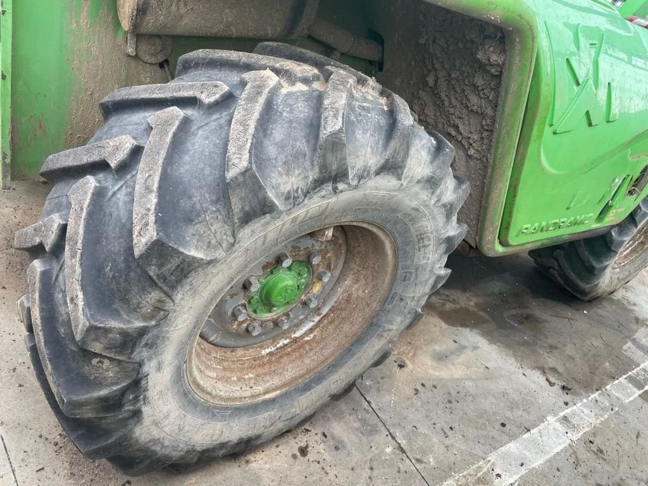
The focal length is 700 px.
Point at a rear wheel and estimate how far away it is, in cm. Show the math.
Location: (233, 254)
Edges: (51, 403), (407, 108)
Size in pixels = √((407 − 51)² + (403 − 108)²) = 462 px
Actual size ≈ 92.1 cm
Depth = focal length × actual size / size in pixels = 700 × 92.1 / 462 = 139.5 cm
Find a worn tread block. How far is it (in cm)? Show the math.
Location: (145, 206)
Edges: (156, 112), (160, 285)
Size in pixels = √((160 − 156)² + (285 − 112)²) = 173 px
Actual size ≈ 30.9 cm
Depth = focal length × actual size / size in pixels = 700 × 30.9 / 173 = 125.0 cm
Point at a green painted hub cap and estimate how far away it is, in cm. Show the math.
Location: (279, 289)
Edges: (250, 312), (309, 266)
Size in pixels = √((309 − 250)² + (312 − 266)²) = 75 px
Actual size ≈ 18.6 cm
Depth = focal length × actual size / size in pixels = 700 × 18.6 / 75 = 173.6 cm
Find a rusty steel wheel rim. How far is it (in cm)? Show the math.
Location: (307, 324)
Edges: (196, 393), (390, 237)
Size in pixels = √((390 − 196)² + (393 − 237)²) = 249 px
Actual size ≈ 63.9 cm
Depth = focal length × actual size / size in pixels = 700 × 63.9 / 249 = 179.6 cm
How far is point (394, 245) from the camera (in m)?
1.69
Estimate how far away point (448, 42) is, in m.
1.70
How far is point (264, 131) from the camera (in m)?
1.31
